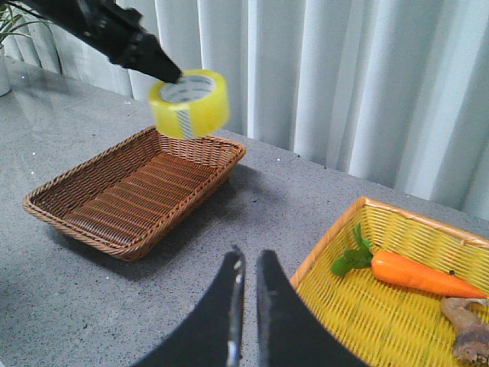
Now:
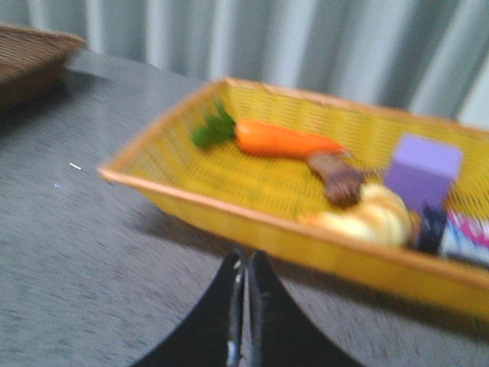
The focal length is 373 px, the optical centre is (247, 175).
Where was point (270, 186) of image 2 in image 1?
[400, 327]
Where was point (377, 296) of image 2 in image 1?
out of view
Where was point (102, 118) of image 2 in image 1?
[257, 224]
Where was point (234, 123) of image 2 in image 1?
[371, 254]
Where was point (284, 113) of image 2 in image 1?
[419, 239]
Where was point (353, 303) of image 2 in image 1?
out of view
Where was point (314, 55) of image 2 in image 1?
[457, 161]
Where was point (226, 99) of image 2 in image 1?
[363, 219]
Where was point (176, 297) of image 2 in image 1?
out of view
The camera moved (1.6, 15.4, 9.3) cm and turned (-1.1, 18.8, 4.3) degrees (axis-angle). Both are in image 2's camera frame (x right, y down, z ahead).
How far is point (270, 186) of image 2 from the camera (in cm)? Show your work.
In image 1: (400, 327)
Lens distortion: small
Corrected for the turn = (400, 327) rotated by (1.1, -18.8, -4.3) degrees = (279, 301)
Shift in y = 301 - 186 = 115 px
Pixels from centre = 301 - 175 = 126 px
Depth = (focal length × move down - pixels from centre × move ahead) / shift = (373 × 15.4 - 126 × 9.3) / 115 = (5744.2 - 1171.8) / 115 = 4572.4 / 115 = 39.8 cm
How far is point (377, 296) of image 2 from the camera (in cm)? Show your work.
In image 1: out of view, so can't triangulate
Depth ≈ 30.3 cm
